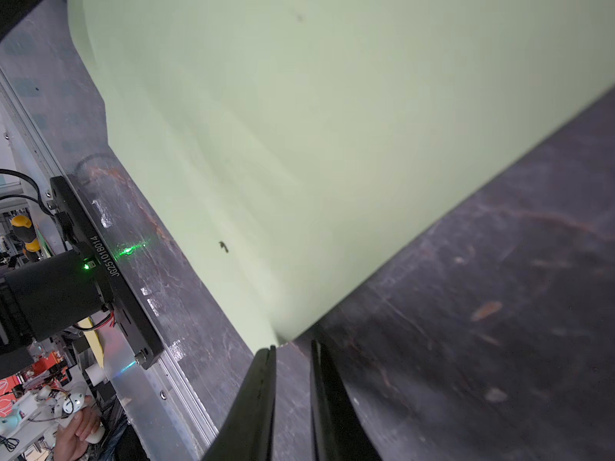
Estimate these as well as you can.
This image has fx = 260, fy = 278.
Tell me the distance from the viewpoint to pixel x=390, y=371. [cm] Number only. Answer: 8.3
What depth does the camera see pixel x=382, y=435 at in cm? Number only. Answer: 9.5
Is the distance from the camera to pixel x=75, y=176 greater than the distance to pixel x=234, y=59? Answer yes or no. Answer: Yes
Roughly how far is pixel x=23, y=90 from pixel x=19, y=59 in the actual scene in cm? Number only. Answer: 3.6
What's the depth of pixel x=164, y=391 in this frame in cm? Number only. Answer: 26.2
